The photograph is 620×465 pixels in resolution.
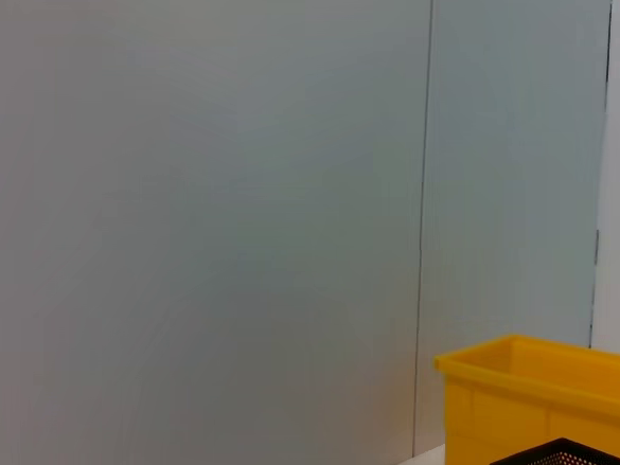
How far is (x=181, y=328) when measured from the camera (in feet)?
1.439

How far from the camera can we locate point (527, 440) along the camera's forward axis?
0.496 m

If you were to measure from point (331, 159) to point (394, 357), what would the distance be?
203 mm

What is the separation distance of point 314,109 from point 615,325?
2.035 ft

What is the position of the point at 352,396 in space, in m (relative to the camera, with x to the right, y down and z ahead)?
(0.037, 0.144, 0.566)

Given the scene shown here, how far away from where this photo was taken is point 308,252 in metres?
0.516

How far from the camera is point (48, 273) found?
37.4cm

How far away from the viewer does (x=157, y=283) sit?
42.4 centimetres

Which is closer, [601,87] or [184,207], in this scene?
[184,207]

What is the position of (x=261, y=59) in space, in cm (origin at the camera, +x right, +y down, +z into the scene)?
(-3.5, -12.5, 46.8)

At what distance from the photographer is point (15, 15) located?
0.349 meters

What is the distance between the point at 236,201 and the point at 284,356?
13.1 cm

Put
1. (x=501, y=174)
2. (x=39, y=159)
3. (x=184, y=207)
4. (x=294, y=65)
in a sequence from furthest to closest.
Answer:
1. (x=501, y=174)
2. (x=294, y=65)
3. (x=184, y=207)
4. (x=39, y=159)

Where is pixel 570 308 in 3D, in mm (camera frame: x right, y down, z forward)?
(345, 101, 869)

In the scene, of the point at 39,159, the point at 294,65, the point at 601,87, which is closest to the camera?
the point at 39,159

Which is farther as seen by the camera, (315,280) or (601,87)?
(601,87)

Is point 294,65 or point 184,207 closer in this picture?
point 184,207

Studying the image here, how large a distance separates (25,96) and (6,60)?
0.021 m

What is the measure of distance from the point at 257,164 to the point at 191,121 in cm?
6.3

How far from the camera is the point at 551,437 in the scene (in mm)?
482

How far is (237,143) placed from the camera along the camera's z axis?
0.459 metres

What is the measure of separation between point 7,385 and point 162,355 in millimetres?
98

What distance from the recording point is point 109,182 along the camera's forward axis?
1.295ft
